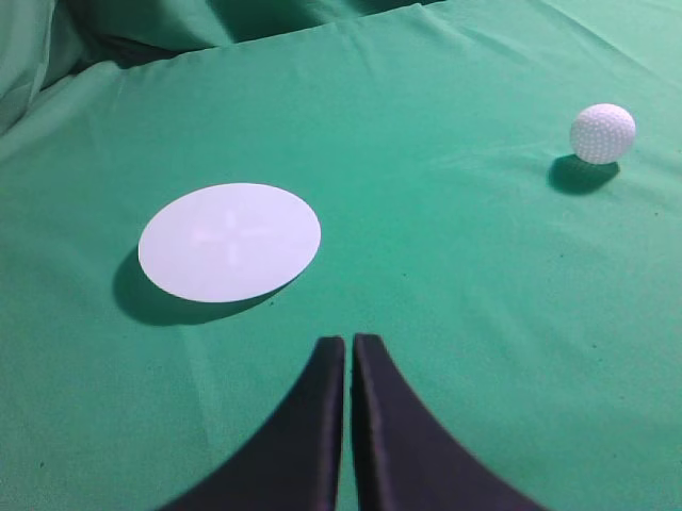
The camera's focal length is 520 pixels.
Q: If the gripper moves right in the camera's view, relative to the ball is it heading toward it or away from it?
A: toward it
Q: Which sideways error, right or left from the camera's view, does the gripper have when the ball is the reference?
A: left
